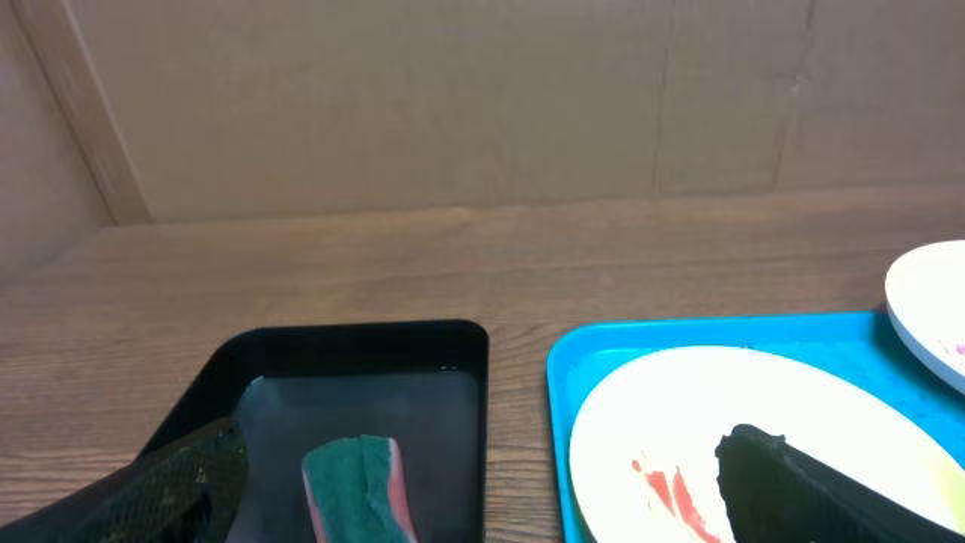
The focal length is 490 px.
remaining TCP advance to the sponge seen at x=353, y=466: 0.112 m
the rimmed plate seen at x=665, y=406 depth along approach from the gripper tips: 0.162 m
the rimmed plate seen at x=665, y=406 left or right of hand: right
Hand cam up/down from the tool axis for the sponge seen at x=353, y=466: down
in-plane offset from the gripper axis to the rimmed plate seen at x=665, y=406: 0.112 m to the right; 0.133 m down
